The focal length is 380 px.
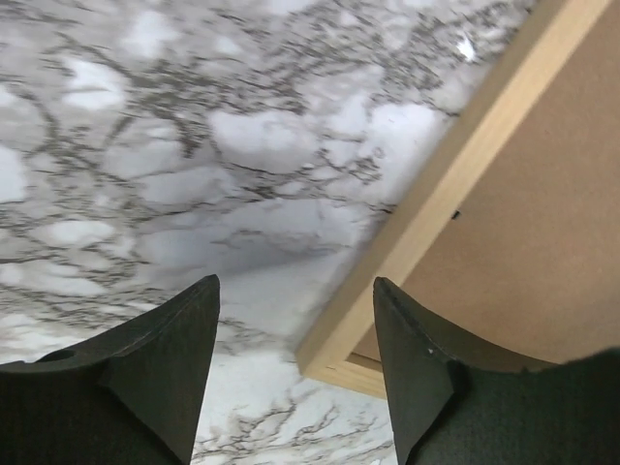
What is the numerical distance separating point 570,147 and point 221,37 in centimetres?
15.2

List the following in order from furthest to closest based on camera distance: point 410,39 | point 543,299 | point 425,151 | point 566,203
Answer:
point 543,299, point 566,203, point 425,151, point 410,39

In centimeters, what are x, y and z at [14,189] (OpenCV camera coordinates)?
(-10.0, -1.6, 12.5)

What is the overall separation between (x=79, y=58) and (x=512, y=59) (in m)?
0.150

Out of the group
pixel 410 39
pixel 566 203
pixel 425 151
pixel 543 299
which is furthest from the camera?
pixel 543 299

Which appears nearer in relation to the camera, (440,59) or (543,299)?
(440,59)

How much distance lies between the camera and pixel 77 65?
115mm

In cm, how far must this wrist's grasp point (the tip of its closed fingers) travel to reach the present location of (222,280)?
3.3

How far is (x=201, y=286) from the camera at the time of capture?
0.428ft

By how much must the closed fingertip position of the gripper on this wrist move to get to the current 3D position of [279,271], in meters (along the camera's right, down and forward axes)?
(-0.008, -0.004, 0.016)

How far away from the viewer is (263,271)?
0.534ft

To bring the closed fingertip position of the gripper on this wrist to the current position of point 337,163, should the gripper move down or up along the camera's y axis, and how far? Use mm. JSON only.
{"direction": "up", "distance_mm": 48}

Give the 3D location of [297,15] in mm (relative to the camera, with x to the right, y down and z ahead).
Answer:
(-5, -73, 124)

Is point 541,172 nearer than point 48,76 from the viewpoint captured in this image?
No

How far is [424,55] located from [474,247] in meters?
0.089

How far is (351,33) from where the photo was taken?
0.427ft

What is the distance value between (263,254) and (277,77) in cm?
6.9

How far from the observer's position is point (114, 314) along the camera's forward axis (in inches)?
6.06

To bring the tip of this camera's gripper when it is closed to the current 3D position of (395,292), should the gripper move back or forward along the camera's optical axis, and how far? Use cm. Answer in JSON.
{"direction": "back", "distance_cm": 2.5}

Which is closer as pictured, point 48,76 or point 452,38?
point 48,76

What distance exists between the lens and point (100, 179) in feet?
0.428

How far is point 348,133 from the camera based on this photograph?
14.6cm

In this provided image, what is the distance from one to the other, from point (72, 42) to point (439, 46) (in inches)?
4.82

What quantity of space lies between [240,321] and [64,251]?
7.5 centimetres

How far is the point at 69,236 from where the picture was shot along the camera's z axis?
136 mm

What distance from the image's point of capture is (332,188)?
0.505ft

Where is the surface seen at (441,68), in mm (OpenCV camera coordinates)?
(49, -64, 143)
